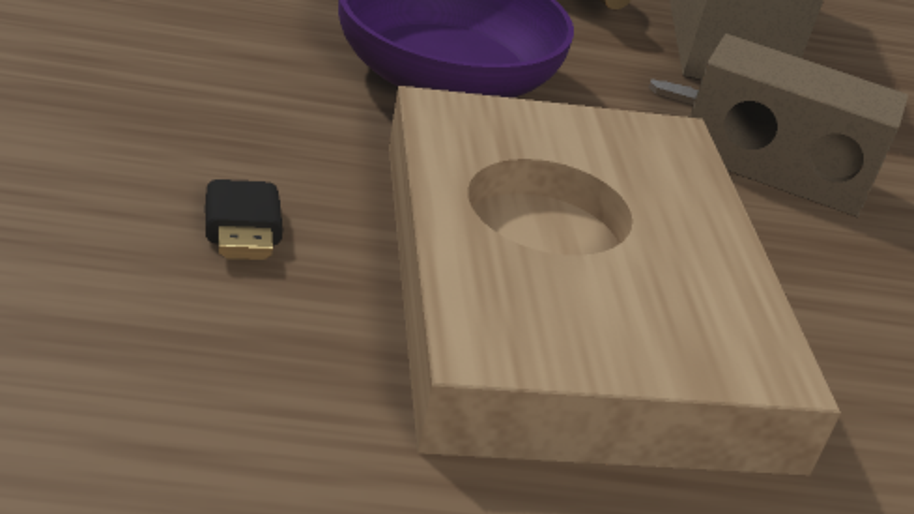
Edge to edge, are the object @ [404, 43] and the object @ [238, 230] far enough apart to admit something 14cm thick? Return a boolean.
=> false
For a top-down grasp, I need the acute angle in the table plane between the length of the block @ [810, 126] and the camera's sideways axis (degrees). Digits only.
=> 23
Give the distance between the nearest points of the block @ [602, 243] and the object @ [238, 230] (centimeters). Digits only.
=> 3
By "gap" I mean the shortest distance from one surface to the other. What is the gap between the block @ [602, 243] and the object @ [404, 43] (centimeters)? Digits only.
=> 1
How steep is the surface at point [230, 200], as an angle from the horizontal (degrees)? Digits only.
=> 0
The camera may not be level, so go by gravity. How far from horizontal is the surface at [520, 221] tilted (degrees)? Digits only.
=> 0
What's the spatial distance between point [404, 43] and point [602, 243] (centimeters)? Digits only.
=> 13
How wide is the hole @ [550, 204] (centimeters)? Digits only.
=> 5
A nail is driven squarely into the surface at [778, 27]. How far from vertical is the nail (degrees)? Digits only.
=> 90
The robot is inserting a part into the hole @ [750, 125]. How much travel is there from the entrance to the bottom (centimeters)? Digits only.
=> 2
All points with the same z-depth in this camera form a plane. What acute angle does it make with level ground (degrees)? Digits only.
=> 55
